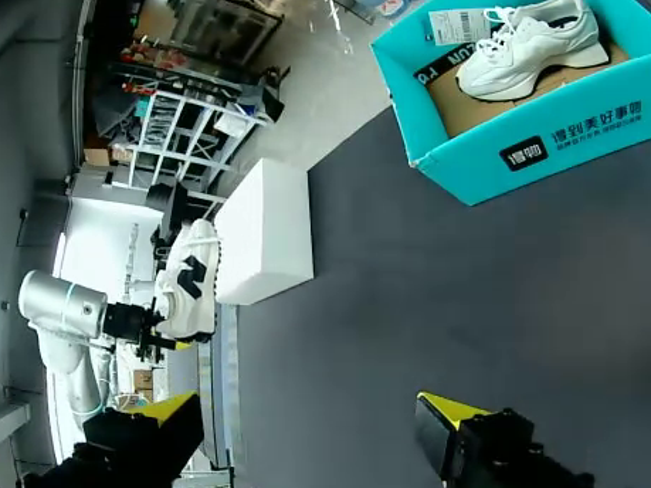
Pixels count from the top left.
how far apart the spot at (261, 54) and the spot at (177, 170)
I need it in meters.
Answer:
2.48 metres.
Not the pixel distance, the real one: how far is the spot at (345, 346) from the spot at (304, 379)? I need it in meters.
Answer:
0.17 metres.
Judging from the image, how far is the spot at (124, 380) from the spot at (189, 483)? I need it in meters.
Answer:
2.61 metres.
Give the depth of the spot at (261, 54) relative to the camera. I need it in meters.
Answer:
4.36 metres.
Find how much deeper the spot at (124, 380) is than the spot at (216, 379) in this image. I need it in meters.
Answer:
2.03 metres.
